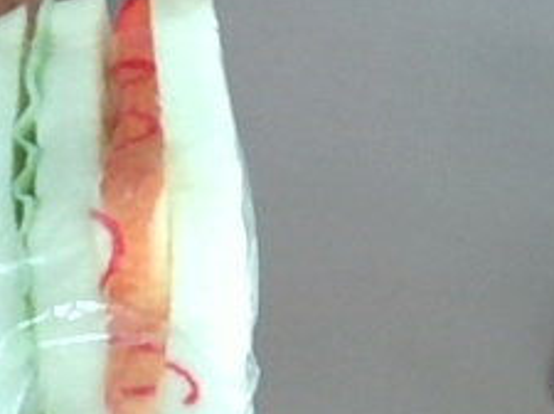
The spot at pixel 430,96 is 0.0 inches above the table.
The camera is 18.2 inches above the table.
